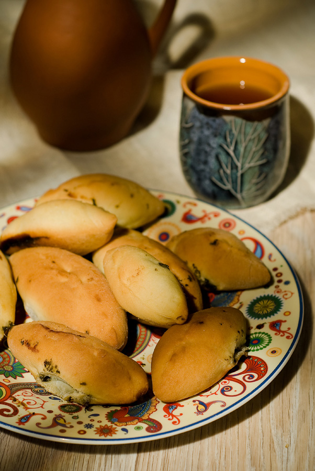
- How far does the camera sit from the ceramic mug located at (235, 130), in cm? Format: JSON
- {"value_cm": 53.0}
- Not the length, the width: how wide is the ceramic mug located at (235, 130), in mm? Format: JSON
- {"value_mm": 84}
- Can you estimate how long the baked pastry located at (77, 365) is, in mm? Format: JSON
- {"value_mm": 85}
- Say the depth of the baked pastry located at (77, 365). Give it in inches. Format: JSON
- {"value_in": 16.0}
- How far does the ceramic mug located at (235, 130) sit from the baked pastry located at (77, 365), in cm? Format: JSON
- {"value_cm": 22.1}
